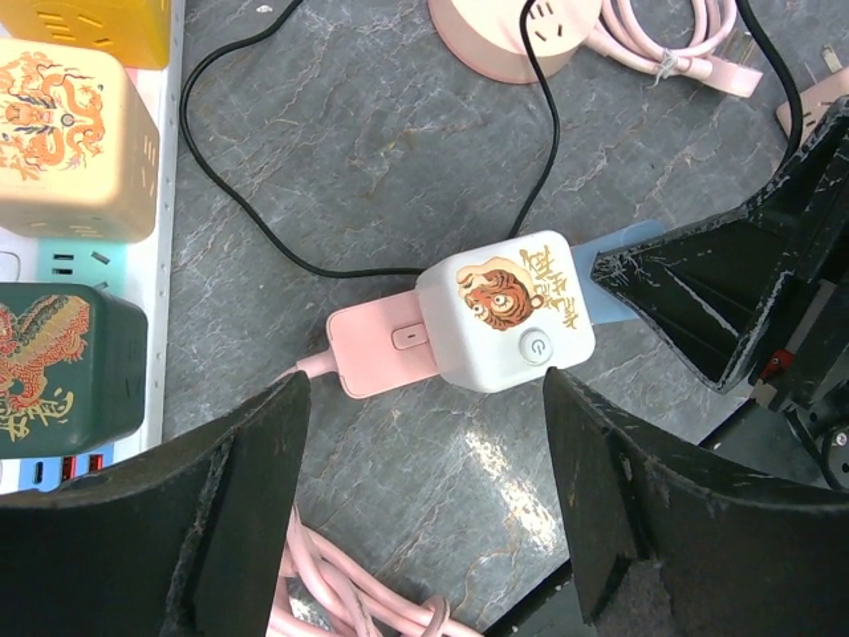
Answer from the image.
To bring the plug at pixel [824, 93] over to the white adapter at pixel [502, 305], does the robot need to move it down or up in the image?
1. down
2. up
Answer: 1.
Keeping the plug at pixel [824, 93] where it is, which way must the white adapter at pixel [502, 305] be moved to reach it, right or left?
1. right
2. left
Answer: 1.
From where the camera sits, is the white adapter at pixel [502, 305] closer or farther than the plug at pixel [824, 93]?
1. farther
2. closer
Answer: 2.
